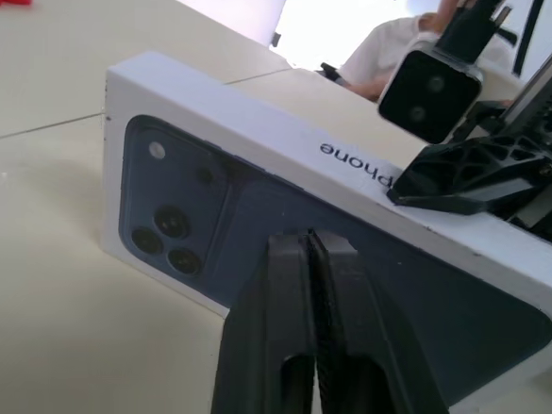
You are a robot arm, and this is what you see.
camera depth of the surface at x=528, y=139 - 13.9 cm.
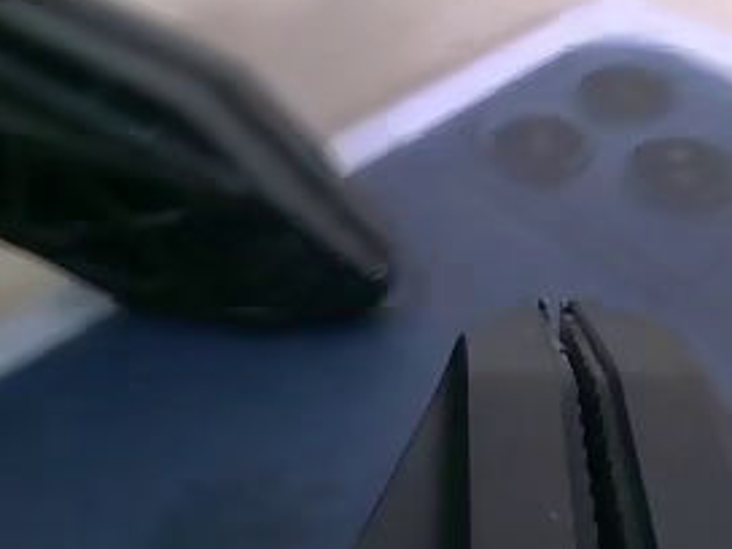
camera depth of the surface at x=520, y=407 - 7.4 cm.
